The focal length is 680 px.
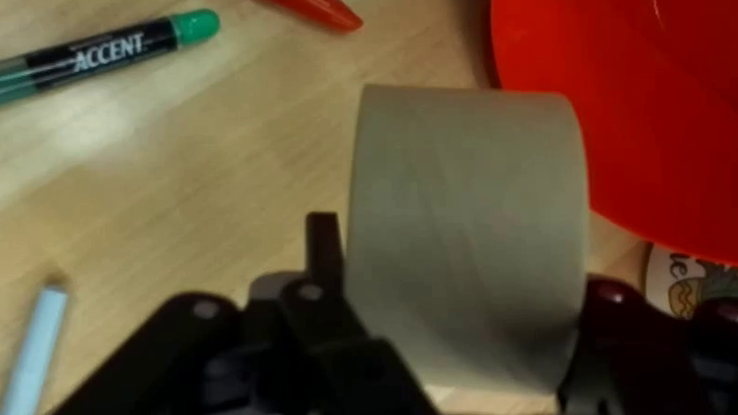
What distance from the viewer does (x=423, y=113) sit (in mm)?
140

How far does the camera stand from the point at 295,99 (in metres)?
0.223

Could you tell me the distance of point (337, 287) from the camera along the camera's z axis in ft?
0.423

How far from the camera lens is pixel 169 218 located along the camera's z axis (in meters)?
0.208

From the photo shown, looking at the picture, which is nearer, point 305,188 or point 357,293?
point 357,293

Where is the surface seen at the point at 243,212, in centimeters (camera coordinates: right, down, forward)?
(-4.1, 0.2, 21.7)

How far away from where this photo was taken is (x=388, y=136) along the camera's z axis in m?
0.135

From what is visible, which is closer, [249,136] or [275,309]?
[275,309]

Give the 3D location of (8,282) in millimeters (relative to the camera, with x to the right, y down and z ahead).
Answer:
(-105, 22, 191)

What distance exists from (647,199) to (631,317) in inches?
3.93

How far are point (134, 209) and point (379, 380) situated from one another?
0.134m

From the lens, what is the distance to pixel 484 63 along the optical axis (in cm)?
24.8

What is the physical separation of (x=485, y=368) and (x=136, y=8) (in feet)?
0.485

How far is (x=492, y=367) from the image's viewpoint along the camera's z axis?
13.5 centimetres

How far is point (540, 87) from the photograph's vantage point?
232 millimetres

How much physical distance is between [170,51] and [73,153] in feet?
0.139

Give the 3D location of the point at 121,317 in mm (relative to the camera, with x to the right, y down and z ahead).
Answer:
(-76, 34, 203)

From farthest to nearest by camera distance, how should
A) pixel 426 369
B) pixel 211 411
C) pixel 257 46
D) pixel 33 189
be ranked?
pixel 257 46 > pixel 33 189 > pixel 426 369 > pixel 211 411

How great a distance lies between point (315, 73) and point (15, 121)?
9.5 centimetres

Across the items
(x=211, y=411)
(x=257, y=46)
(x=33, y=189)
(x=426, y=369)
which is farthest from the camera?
(x=257, y=46)

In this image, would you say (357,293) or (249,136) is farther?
(249,136)

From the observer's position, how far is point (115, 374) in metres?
0.097
